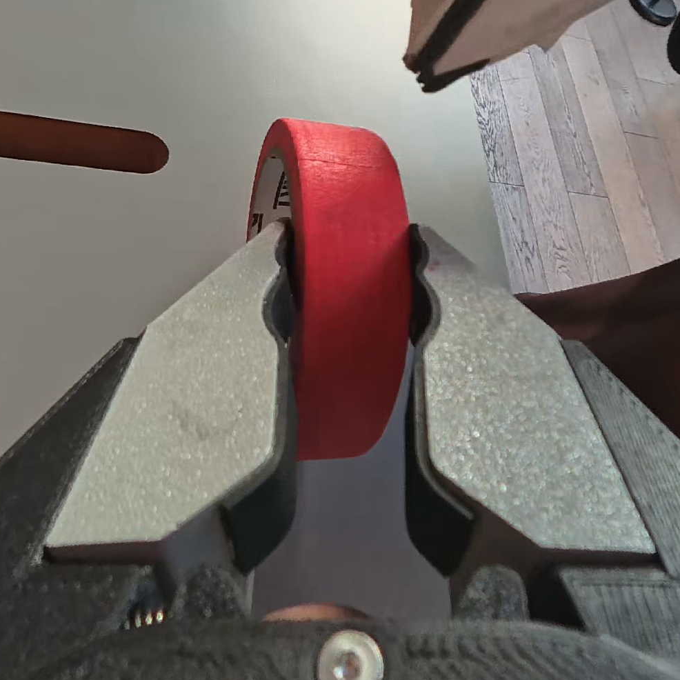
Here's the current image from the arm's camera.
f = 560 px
(1) camera distance: the point at (39, 253) less than the point at (36, 505)? Return a boolean.
Solution: False
(2) Which lies at a shorter distance from the camera: the point at (253, 372) or the point at (221, 190)? Tell me briefly.
Solution: Looks like the point at (253, 372).
(3) Please determine how far apart the point at (36, 505) and the point at (631, 254) are. Tell me briefly.
Solution: Straight line: 1.922 m.
